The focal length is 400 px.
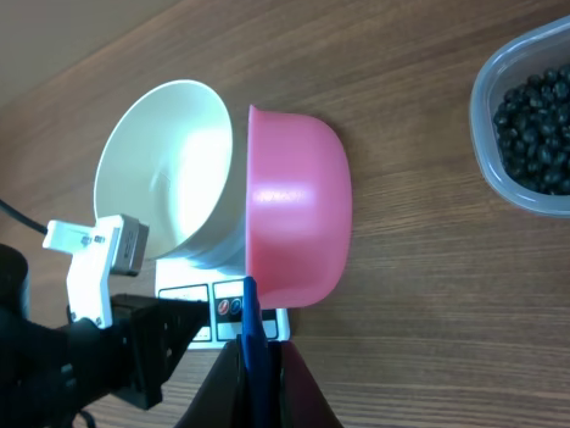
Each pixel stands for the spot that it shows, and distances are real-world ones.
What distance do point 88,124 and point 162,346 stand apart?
46.6cm

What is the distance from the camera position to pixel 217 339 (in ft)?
1.221

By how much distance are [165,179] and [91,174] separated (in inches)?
8.55

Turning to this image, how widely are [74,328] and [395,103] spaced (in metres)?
0.316

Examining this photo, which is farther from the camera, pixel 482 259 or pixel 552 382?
pixel 482 259

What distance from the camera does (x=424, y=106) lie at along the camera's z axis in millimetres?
348

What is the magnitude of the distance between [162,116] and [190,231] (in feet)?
0.388

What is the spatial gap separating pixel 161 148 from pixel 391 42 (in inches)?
9.85

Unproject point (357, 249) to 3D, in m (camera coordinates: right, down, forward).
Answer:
(0.062, 0.031, 0.346)

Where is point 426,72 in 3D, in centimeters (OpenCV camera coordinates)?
(12.4, -12.4, 35.4)

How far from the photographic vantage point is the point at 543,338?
27.1 centimetres

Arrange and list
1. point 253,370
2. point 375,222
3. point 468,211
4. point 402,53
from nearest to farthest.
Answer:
point 253,370 < point 468,211 < point 375,222 < point 402,53

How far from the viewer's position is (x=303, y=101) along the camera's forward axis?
41.1cm

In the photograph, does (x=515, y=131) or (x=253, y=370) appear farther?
(x=515, y=131)

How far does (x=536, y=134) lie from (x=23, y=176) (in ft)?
2.437

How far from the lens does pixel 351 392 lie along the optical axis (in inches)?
12.61

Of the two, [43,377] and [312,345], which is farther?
[312,345]

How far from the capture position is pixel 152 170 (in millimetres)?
412

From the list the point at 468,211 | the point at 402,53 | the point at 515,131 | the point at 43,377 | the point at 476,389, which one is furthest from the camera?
the point at 402,53

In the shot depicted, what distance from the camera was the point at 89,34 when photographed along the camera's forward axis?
2.002 ft

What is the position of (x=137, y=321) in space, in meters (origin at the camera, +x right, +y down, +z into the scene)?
(-0.096, 0.070, 0.250)

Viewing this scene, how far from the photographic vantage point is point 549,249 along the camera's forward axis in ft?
0.920

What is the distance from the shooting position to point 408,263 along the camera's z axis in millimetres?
323
